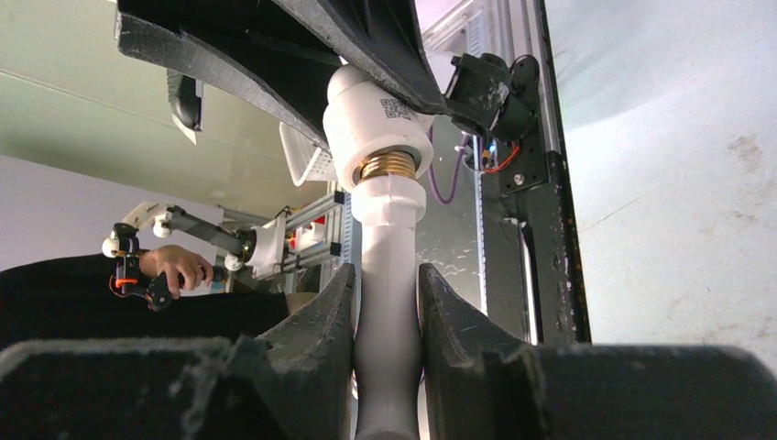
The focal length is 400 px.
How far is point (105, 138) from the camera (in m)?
1.66
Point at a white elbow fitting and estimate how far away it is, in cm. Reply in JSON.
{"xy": [373, 126], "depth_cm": 14.2}
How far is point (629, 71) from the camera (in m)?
0.46
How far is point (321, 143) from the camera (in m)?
0.17
